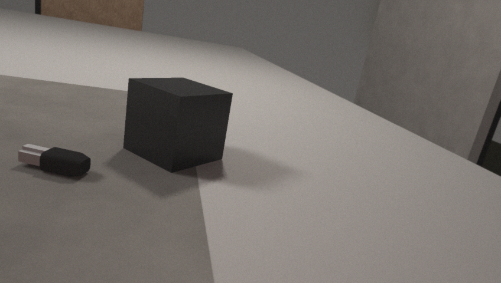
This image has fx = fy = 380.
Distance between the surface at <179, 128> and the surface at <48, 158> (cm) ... 8 cm
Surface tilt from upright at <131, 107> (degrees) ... 0°
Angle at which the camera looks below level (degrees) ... 17°
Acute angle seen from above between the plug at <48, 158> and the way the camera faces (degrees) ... 85°
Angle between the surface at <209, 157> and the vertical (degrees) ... 0°
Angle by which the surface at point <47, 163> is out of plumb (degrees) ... 1°
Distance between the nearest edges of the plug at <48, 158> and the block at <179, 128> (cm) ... 4 cm
